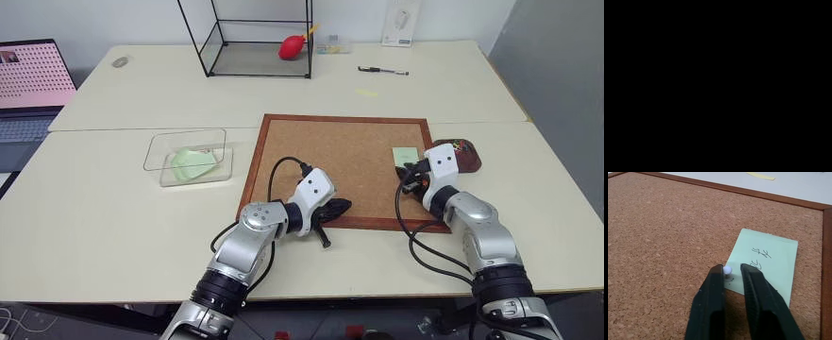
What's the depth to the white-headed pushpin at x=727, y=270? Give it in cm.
approximately 9.3 centimeters
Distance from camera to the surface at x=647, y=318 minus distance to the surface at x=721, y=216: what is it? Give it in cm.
approximately -7.7 centimeters
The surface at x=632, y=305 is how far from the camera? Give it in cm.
approximately 9.0 centimeters
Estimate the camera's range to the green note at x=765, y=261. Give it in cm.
approximately 11.0 centimeters
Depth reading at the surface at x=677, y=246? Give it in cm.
approximately 12.7 centimeters
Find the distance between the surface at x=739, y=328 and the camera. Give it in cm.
approximately 8.0 centimeters
